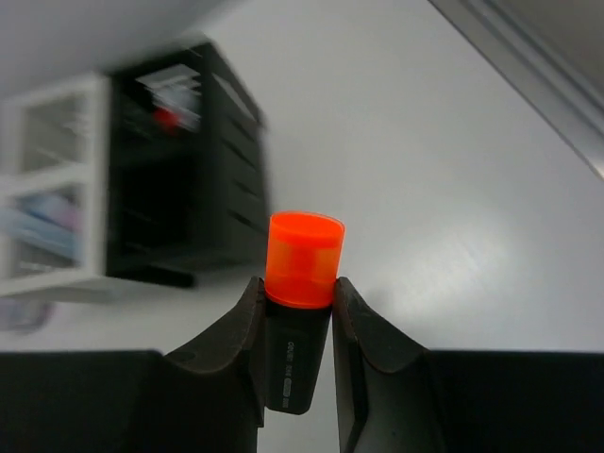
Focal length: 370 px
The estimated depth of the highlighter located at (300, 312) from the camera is 13.0 centimetres.
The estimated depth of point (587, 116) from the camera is 35.2 centimetres.
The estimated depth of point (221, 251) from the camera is 26.2 centimetres.
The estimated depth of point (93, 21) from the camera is 48.2 centimetres.
